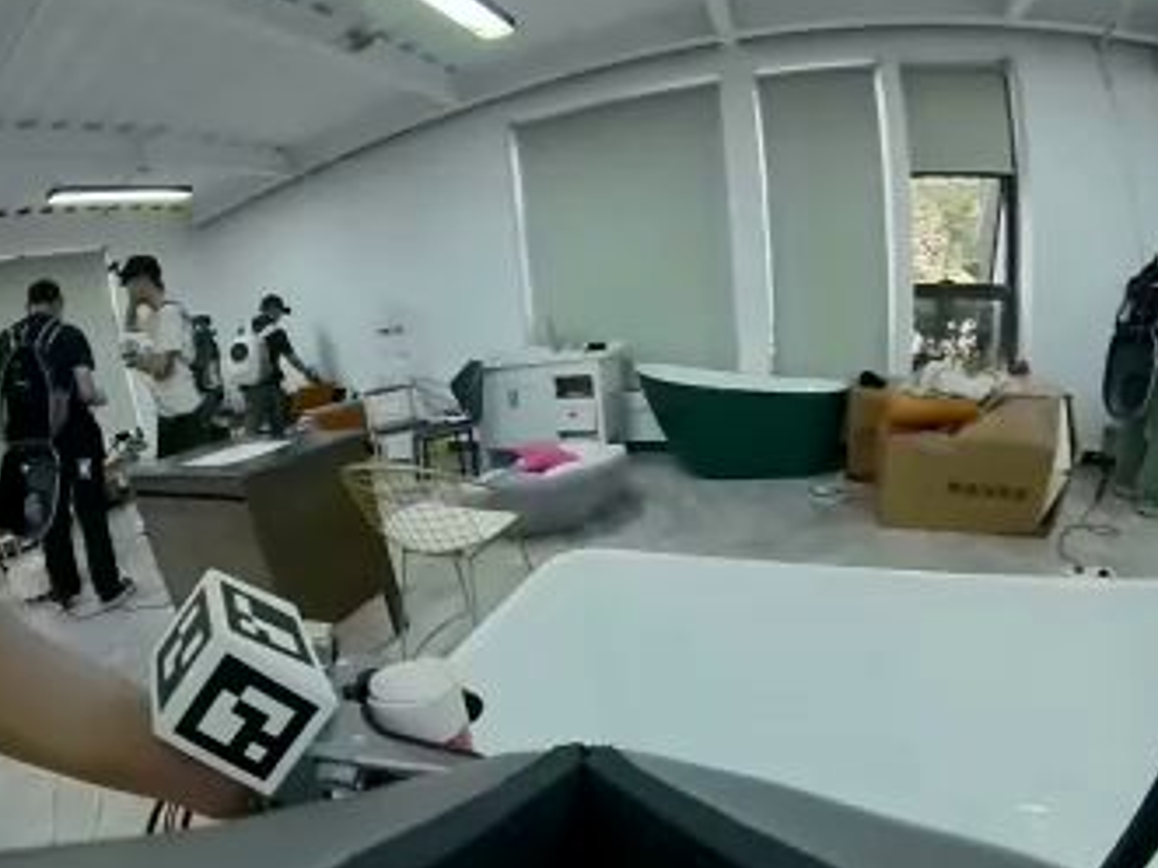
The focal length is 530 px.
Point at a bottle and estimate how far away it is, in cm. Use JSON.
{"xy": [414, 705], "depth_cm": 27.7}
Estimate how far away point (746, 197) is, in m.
2.946
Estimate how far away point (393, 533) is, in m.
1.472
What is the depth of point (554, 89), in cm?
305.7
